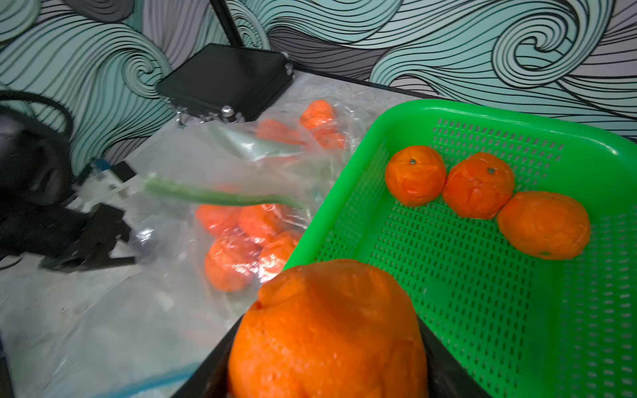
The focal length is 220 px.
Along the direction of approach, how far does the green basket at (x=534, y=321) lie ahead of the tips (cm)?
9.0 centimeters

Identify whether the green basket is left or right of the gripper in the image.
right

Check whether the orange at (x=542, y=220) lies right of the TCP. True or false?
true

How far in front of the tool tip does the orange at (x=542, y=220) sit along the tool axis, ignoring sideways offset (cm)?
12.8 centimeters

